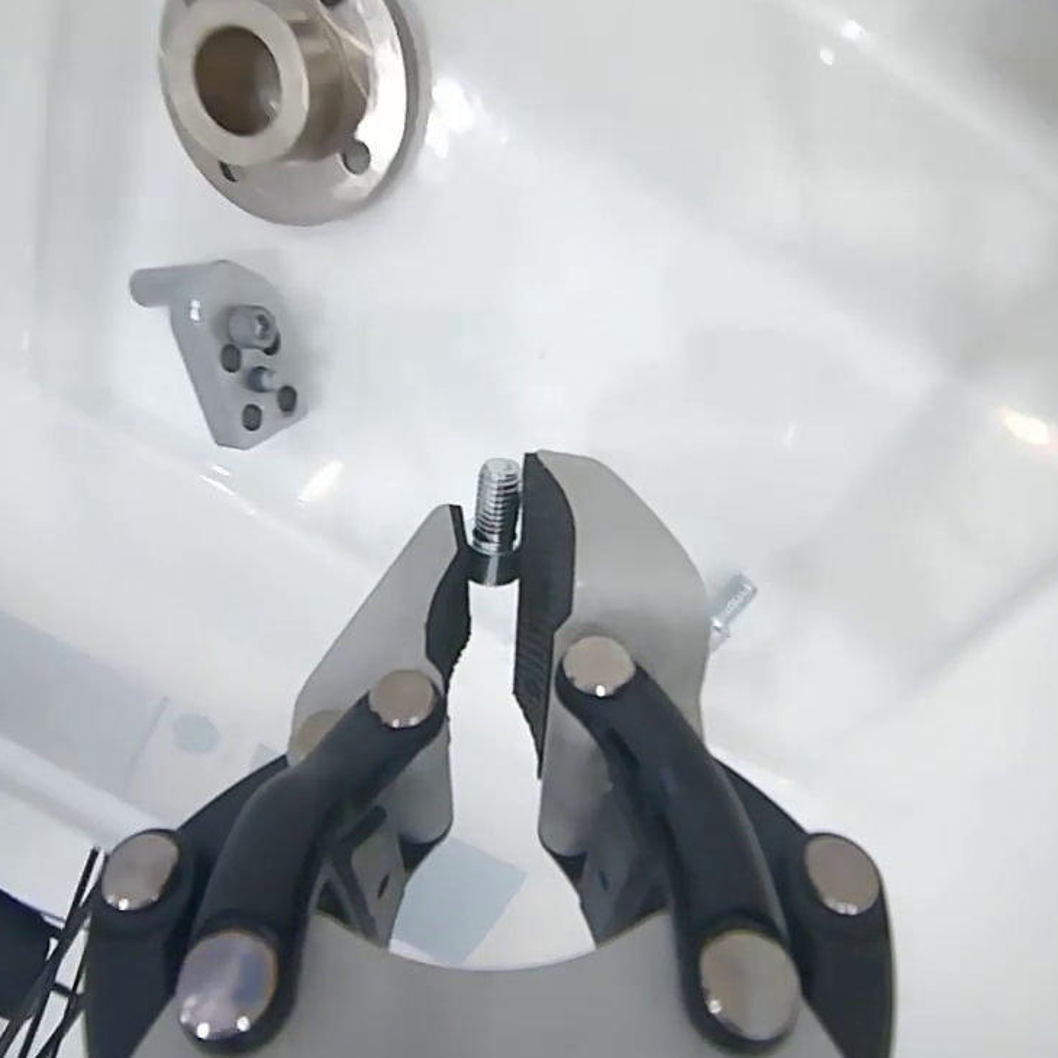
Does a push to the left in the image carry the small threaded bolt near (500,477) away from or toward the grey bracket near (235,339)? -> Toward.
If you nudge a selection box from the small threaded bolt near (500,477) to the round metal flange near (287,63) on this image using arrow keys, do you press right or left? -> Left.
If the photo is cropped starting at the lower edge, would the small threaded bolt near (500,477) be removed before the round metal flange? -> Yes.
